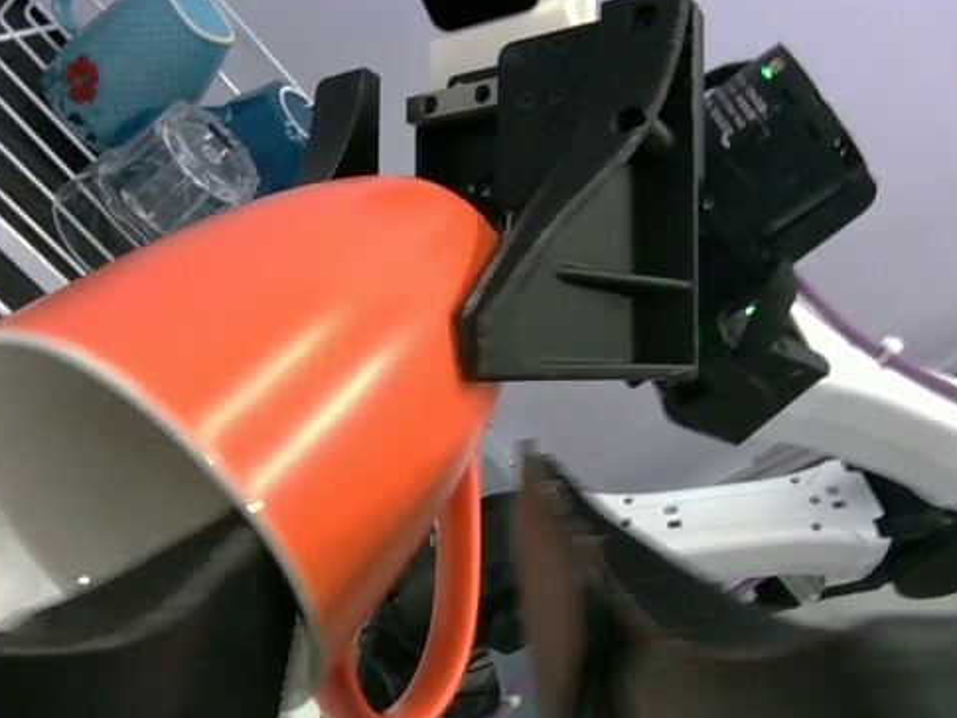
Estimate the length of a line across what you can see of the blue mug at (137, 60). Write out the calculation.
Physical span: about 10.2 cm
Endpoints: (59, 52), (220, 70)
Span in the image = sqrt((220 - 59)^2 + (70 - 52)^2) = 162 px
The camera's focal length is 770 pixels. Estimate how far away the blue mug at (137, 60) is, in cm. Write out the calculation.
Distance = focal length * physical span / span in the image = 770 * 10.2 / 162 = 48.5 cm
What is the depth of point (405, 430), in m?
0.14
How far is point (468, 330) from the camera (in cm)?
14.9
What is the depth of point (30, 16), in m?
0.52
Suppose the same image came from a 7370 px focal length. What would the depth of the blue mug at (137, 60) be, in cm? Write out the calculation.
Distance = focal length * physical span / span in the image = 7370 * 10.2 / 162 = 464.0 cm
